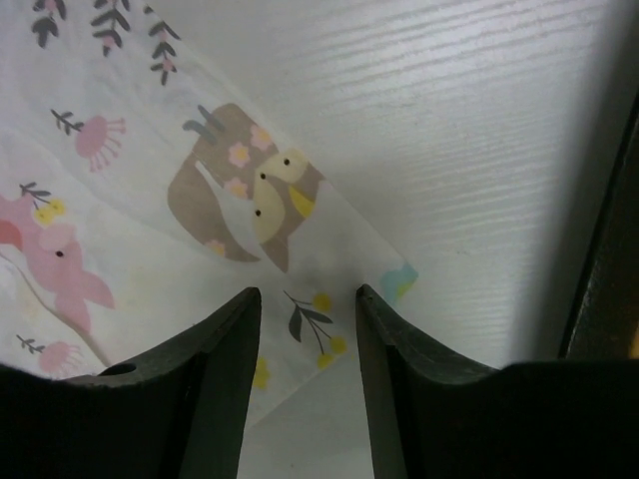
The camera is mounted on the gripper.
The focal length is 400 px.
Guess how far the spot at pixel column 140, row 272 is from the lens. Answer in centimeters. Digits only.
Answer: 16.5
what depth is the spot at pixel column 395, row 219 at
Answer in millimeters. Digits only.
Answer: 145
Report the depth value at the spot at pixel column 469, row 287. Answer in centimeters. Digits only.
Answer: 14.7
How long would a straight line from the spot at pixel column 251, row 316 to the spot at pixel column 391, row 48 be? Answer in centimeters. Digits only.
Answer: 9.9
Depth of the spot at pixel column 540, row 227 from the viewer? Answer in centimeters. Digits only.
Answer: 13.8
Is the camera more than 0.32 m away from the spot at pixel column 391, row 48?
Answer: No.
